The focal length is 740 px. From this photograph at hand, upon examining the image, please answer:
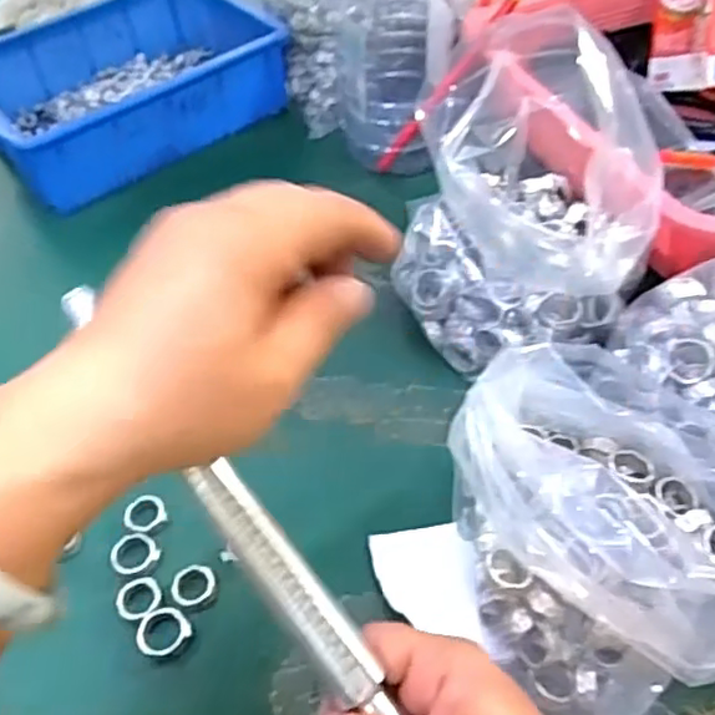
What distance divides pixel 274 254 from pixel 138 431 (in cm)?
6.3

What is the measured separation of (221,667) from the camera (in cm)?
34.9

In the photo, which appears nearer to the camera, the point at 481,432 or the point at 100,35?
the point at 481,432

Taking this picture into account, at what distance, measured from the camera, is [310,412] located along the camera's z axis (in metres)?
0.43

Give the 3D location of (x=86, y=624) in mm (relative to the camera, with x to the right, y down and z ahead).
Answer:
(-131, 129, 359)

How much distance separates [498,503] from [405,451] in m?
0.12

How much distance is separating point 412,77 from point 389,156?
7.1 cm

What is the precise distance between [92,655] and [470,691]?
0.19 meters

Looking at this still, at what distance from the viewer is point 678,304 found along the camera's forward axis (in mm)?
382

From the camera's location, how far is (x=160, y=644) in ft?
1.15

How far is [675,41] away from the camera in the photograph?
22.65 inches

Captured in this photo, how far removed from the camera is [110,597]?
367 millimetres

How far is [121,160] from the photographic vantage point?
23.22 inches

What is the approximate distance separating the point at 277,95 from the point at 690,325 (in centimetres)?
40.9

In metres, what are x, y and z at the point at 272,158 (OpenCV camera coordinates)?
(-0.074, -0.173, 0.647)

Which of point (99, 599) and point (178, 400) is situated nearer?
point (178, 400)

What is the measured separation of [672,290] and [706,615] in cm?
17.5

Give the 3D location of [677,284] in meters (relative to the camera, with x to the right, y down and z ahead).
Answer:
(0.169, -0.039, 0.392)

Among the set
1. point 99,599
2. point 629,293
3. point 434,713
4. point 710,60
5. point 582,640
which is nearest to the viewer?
point 434,713

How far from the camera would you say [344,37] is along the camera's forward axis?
1.960 feet

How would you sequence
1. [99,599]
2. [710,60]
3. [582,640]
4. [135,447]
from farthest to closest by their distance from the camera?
[710,60]
[99,599]
[582,640]
[135,447]

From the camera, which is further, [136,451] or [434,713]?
[434,713]

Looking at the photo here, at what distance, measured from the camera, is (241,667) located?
0.35 metres
